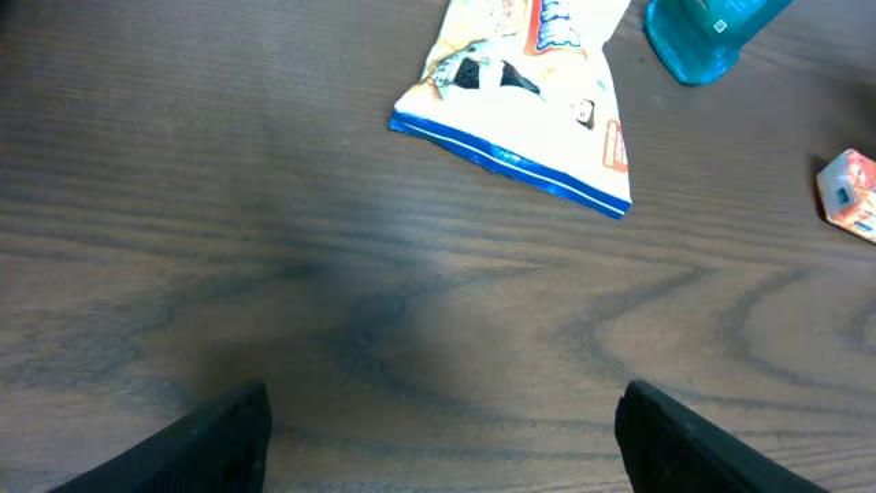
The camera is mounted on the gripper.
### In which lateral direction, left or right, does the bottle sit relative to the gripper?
For the bottle, it's right.

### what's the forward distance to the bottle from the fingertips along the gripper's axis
About 26.8 cm.

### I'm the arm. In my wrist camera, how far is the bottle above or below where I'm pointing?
The bottle is 7.3 cm up.

